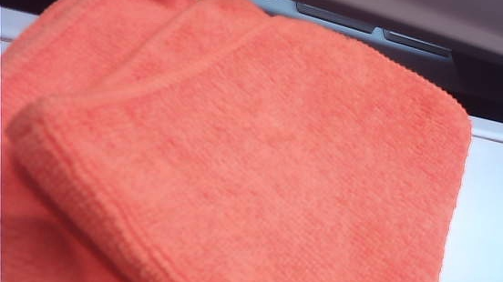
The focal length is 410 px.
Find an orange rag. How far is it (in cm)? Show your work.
Location: (268, 185)
Edges: (44, 192), (453, 207)
Size in pixels = √((453 − 44)² + (207 − 192)²) = 409 px
Real size ≈ 14.4 cm
Depth = focal length × real size ÷ size in pixels = 410 × 14.4 ÷ 409 = 14.4 cm
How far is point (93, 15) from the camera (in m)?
0.154
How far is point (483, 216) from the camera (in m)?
0.201
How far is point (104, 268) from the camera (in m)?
0.113
